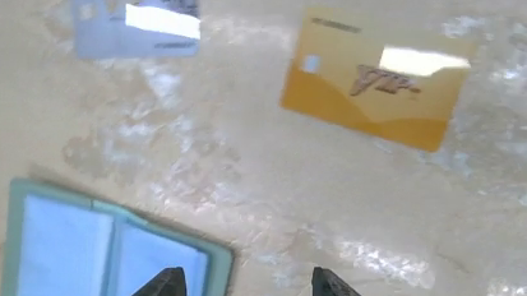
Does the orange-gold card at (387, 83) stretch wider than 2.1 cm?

Yes.

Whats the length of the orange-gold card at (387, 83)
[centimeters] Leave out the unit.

8.4

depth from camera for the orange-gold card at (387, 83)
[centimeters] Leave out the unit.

24.9

